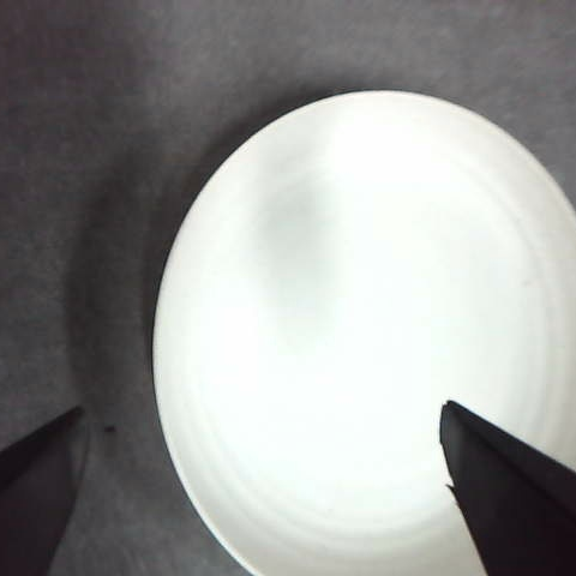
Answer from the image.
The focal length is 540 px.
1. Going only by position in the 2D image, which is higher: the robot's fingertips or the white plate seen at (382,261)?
The white plate seen at (382,261).
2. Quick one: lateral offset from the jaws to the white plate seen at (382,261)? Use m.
0.050 meters right.
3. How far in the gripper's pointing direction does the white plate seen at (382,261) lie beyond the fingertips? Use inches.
~4.9 inches.
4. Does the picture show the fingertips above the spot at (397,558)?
Yes.
